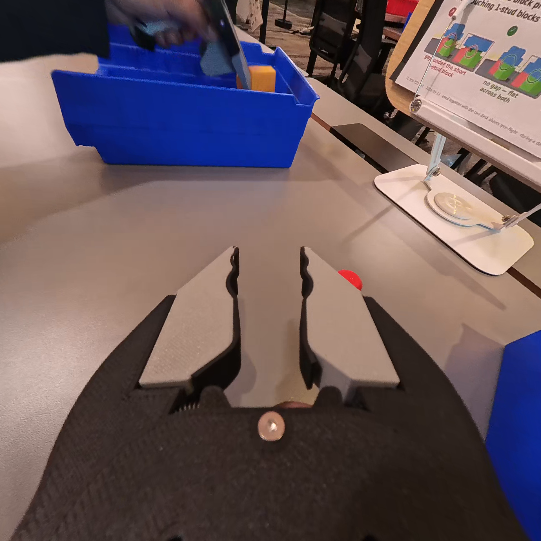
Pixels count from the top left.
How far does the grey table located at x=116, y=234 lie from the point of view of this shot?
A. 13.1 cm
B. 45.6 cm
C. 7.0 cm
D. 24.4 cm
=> D.
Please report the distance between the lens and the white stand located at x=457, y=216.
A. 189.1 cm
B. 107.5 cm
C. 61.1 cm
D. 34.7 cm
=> D.
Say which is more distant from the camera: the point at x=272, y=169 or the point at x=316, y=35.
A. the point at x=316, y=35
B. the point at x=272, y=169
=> A.
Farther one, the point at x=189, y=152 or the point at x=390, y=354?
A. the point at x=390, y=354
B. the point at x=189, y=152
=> B.
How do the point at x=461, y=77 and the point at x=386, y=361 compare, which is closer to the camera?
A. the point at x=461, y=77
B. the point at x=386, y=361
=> B.
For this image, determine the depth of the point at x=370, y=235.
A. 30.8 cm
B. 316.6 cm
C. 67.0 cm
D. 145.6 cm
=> A.
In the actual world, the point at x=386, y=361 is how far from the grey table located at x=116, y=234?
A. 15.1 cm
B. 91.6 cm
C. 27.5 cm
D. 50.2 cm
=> C.
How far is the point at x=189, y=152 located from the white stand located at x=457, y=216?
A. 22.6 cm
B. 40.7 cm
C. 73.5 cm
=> B.
